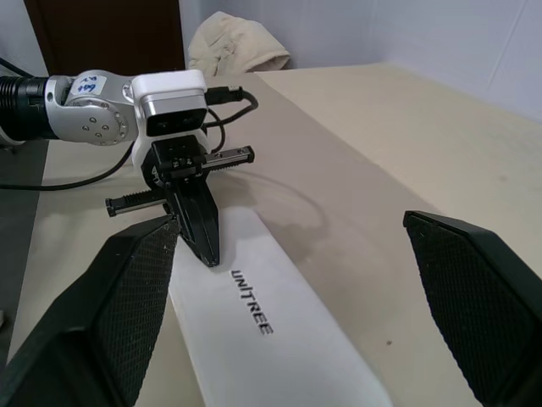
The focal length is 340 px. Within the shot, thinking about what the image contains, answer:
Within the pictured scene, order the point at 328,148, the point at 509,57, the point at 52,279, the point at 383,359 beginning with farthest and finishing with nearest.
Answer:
the point at 509,57 → the point at 328,148 → the point at 52,279 → the point at 383,359

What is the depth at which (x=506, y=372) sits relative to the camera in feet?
0.20

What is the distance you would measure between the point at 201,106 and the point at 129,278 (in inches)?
7.01

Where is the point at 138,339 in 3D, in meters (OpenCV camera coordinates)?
(-0.027, 0.029, 0.070)

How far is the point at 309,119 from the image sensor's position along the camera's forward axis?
553 mm

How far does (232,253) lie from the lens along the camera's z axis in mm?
275

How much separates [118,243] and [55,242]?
0.28 m

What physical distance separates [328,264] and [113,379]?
235 mm

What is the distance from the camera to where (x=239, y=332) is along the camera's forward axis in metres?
0.22

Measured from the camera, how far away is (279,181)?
0.39m

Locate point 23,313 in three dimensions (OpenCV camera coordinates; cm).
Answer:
(-17.6, 8.1, 23.8)

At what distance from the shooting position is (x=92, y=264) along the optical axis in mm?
67

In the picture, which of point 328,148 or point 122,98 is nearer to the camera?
point 122,98

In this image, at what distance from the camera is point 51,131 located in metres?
0.29

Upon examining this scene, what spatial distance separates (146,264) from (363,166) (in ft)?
1.29

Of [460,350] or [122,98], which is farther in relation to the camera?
[122,98]

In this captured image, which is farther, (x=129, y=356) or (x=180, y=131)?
(x=180, y=131)

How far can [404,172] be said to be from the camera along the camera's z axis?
425 mm

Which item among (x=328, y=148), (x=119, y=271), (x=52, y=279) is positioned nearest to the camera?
(x=119, y=271)

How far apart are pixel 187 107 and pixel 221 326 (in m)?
0.15

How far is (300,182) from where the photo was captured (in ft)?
1.29

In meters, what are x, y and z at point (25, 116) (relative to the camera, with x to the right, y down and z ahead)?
(-0.206, -0.073, 0.283)

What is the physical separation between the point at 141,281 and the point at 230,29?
1417mm
